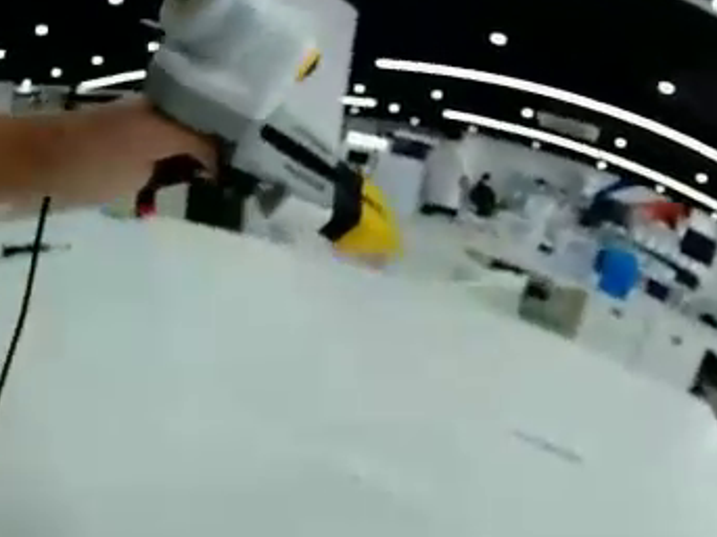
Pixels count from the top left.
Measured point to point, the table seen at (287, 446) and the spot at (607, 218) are 229.4 inches apart.
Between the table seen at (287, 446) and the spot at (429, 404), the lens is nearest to the table seen at (287, 446).
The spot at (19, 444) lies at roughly 12.7 inches from the camera.
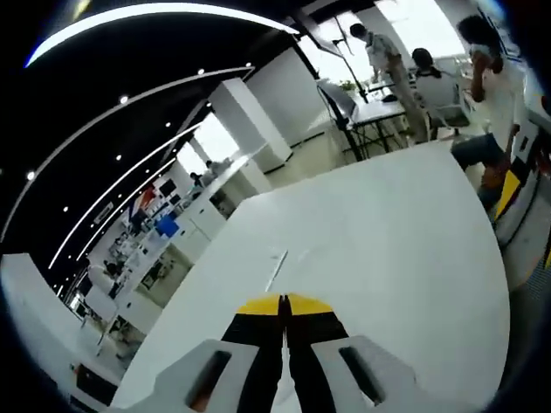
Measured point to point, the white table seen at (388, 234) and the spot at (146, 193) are 249.1 inches apart.
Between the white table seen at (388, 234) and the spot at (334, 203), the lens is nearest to the white table seen at (388, 234).
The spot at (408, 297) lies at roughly 9.3 inches from the camera.
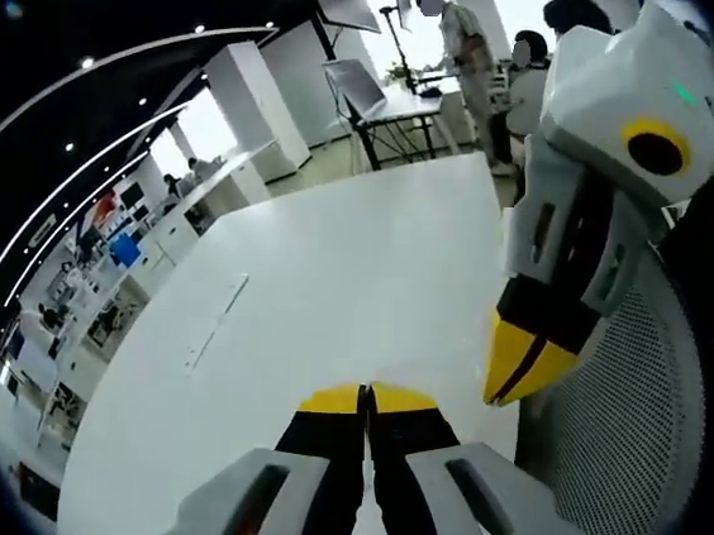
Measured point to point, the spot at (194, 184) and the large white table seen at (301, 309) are 161.8 inches apart.
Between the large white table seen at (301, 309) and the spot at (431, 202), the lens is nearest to the large white table seen at (301, 309).
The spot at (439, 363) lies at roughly 11.8 inches from the camera.
